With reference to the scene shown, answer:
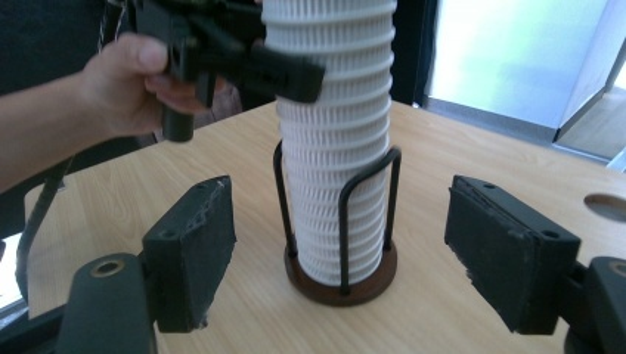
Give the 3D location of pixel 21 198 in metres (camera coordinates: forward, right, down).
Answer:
(1.060, -0.968, 0.073)

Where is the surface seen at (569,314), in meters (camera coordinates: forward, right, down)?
(0.061, 0.049, 0.026)

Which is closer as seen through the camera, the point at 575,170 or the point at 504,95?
the point at 575,170

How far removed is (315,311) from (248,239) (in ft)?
0.376

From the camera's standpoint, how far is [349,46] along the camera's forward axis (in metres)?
0.167

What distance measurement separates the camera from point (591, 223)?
1.064 feet

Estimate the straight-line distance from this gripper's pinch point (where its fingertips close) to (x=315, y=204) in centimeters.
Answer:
11.4

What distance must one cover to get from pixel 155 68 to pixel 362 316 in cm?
23.3

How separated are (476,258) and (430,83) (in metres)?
2.012

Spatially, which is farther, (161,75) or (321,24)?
(161,75)

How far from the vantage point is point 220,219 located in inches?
3.48

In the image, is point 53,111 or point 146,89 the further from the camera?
point 53,111

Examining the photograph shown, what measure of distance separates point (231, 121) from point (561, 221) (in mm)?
520

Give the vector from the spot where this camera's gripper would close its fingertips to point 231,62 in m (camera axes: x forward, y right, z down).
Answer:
(0.051, -0.050, -0.065)

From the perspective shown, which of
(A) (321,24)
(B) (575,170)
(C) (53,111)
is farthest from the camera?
(B) (575,170)

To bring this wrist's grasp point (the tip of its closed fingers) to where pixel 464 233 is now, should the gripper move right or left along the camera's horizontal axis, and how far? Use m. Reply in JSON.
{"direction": "right", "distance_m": 0.031}

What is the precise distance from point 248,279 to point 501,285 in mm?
266

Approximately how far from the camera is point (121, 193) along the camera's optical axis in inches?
17.38

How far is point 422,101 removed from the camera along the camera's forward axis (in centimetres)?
198.5

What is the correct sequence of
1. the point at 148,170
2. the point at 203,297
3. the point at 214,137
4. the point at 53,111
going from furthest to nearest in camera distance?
the point at 214,137 → the point at 148,170 → the point at 53,111 → the point at 203,297

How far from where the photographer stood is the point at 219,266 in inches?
3.42

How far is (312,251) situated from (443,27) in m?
1.796

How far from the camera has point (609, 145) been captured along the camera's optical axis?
4.928ft

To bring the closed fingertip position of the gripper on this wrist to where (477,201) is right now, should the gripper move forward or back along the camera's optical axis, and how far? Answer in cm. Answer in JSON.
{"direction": "back", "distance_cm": 3.2}

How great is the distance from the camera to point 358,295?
264mm

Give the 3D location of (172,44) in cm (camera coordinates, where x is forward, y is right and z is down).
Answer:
(16.6, -7.3, -6.9)

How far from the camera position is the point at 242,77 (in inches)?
6.74
